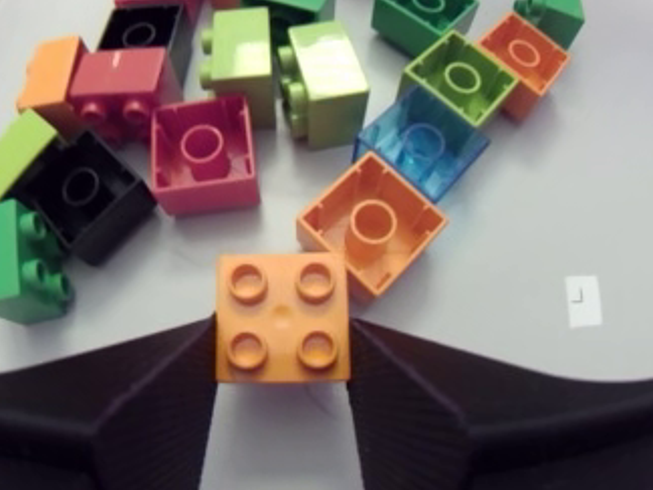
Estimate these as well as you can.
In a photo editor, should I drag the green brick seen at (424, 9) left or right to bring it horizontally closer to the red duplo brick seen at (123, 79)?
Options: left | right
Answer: left
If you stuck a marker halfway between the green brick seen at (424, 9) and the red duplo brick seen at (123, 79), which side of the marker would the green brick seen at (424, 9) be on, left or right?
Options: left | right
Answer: right
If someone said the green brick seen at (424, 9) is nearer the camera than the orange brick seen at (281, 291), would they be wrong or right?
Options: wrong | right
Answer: wrong
